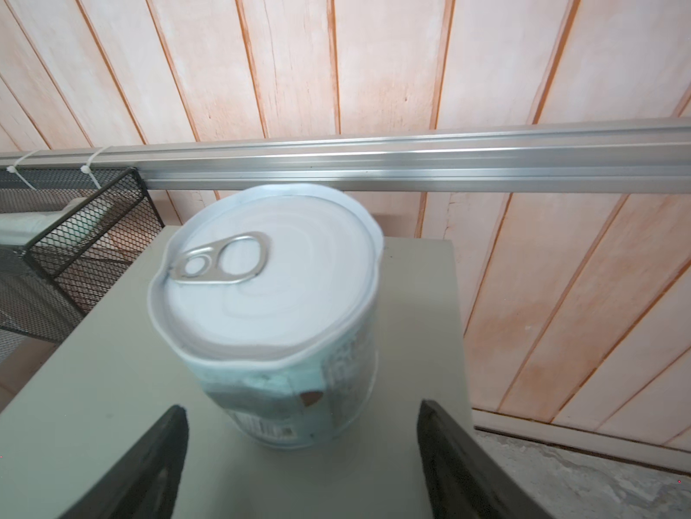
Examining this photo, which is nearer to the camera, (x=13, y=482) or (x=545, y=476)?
(x=13, y=482)

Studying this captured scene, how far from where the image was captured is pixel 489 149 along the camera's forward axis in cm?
20.1

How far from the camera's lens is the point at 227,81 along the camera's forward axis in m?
0.23

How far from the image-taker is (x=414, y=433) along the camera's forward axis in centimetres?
11.4

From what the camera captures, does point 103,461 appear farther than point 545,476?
No

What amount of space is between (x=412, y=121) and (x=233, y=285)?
20.7 centimetres

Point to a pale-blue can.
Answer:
(276, 323)

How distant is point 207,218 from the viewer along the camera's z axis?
0.11m

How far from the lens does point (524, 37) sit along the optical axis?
0.657 feet

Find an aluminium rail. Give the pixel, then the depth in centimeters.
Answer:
(442,157), 20.7 centimeters

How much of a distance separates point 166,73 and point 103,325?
20.9 cm

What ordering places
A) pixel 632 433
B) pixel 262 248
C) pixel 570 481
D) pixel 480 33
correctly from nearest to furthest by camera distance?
pixel 262 248 < pixel 480 33 < pixel 570 481 < pixel 632 433

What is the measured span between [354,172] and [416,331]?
12.3 cm

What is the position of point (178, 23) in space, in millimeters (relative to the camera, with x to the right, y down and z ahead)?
(-133, -176, 208)

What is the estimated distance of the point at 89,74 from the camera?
0.24 metres

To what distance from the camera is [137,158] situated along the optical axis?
238 millimetres

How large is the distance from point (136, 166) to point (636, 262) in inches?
17.61

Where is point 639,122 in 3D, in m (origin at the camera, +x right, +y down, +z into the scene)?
(0.173, -0.077, 0.206)

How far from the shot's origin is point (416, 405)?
0.12 m
